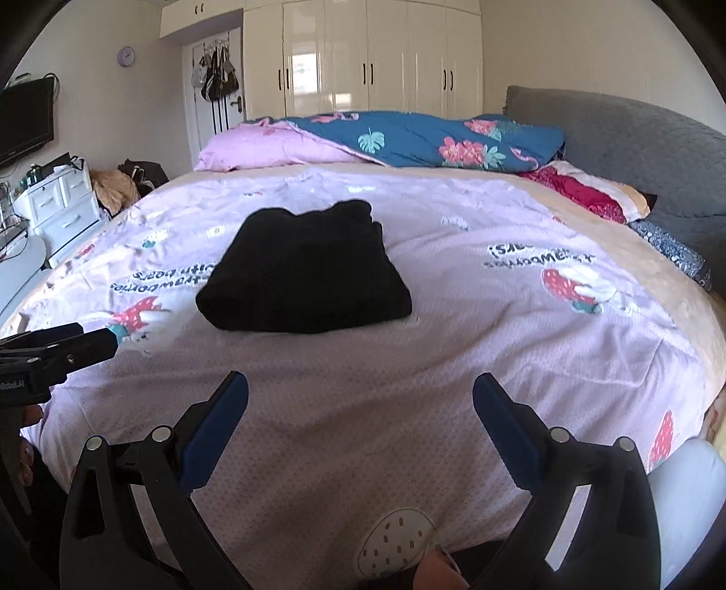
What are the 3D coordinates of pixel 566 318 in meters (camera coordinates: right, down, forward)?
(0.231, 0.023, 0.249)

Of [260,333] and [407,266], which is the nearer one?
[260,333]

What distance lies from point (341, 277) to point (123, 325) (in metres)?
0.291

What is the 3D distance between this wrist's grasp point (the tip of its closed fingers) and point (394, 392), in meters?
0.062

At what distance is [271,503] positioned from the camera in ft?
0.402

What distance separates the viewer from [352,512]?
0.409ft

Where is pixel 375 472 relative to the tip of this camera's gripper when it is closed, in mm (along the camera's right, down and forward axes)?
(7, 67, 12)

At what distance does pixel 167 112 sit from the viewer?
1.996 m

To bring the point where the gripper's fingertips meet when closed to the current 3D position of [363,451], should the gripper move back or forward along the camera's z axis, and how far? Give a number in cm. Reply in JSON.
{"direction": "forward", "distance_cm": 2.2}

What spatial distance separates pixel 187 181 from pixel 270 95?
5.711 feet

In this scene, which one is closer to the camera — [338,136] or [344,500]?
[344,500]

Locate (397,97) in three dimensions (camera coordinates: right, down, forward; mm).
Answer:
(354, -1950, 2173)

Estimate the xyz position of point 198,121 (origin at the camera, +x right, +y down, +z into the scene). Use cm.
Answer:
(-200.5, -218.5, 248.5)

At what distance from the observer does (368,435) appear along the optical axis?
0.159 metres

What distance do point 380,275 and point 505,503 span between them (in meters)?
0.212

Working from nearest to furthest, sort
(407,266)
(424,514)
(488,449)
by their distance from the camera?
(424,514) → (488,449) → (407,266)

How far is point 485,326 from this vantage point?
0.242 meters

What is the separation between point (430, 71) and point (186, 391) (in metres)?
3.028

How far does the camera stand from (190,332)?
0.252m

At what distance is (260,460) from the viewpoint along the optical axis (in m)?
0.145

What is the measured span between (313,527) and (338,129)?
1.275 metres

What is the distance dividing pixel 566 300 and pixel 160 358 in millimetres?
456

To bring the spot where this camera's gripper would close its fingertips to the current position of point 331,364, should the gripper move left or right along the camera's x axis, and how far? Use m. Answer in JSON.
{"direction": "left", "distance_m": 0.024}

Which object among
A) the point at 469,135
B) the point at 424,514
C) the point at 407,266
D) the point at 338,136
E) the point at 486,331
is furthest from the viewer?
the point at 338,136

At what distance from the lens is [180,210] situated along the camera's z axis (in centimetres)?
58.5

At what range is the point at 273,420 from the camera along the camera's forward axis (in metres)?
0.168

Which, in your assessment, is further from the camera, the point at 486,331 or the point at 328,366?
the point at 486,331
